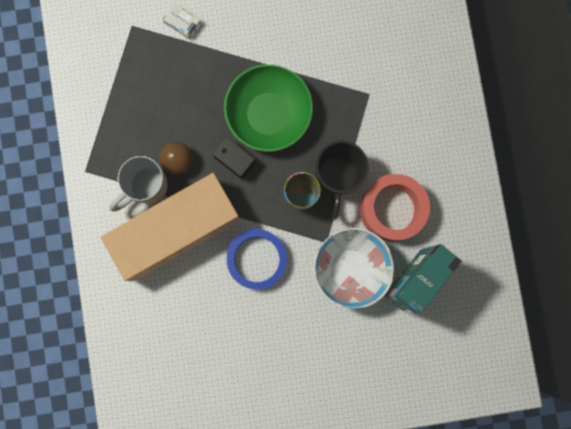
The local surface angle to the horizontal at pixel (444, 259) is 0 degrees.
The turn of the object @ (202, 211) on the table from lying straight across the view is 30 degrees.
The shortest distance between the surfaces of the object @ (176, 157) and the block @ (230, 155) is 35 mm.
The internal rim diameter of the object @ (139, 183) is 69 mm.
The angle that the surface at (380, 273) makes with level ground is 59 degrees.
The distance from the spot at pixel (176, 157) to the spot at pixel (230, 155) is 90 mm.
